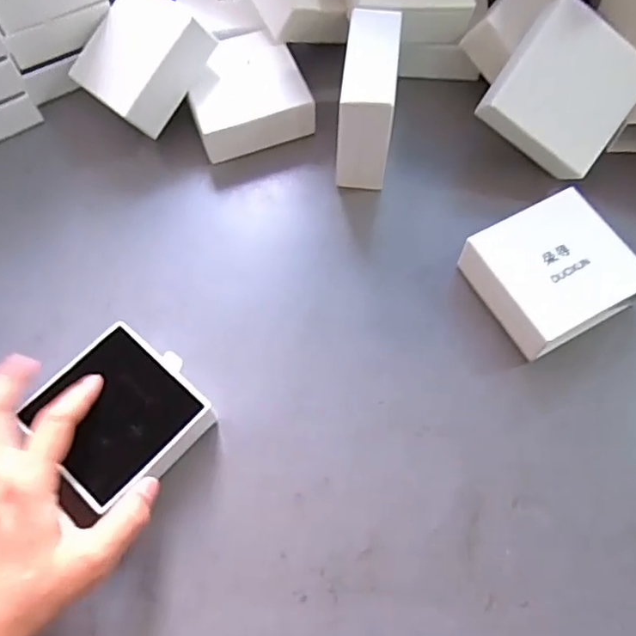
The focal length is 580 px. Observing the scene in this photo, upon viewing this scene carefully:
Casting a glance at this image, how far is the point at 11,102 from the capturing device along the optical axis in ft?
1.586

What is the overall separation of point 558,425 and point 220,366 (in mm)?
231

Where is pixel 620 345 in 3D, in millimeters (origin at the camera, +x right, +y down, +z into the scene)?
(213, 19, 413)

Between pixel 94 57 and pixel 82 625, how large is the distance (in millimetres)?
418

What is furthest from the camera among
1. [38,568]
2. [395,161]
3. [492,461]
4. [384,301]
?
[395,161]

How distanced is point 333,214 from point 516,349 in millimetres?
172

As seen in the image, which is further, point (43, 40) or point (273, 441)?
point (43, 40)

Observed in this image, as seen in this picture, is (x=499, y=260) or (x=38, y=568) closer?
(x=38, y=568)

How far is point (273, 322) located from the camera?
0.421 m

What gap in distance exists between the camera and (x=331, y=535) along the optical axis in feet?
1.178

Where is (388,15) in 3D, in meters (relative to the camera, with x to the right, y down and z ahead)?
(0.051, -0.220, 0.425)

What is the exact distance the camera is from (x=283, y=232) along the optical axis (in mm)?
455

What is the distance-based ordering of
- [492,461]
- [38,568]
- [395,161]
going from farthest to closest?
[395,161] → [492,461] → [38,568]

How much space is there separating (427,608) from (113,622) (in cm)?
18.5

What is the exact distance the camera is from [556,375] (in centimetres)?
40.4

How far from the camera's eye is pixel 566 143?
0.431m

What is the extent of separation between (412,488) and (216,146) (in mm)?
298

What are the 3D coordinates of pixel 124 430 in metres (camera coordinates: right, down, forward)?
(-0.119, 0.069, 0.357)

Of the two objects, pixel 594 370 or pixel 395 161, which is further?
pixel 395 161

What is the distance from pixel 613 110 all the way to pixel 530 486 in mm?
278

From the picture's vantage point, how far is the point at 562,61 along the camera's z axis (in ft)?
1.364

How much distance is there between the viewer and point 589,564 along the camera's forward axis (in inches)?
13.94

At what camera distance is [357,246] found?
44.9cm
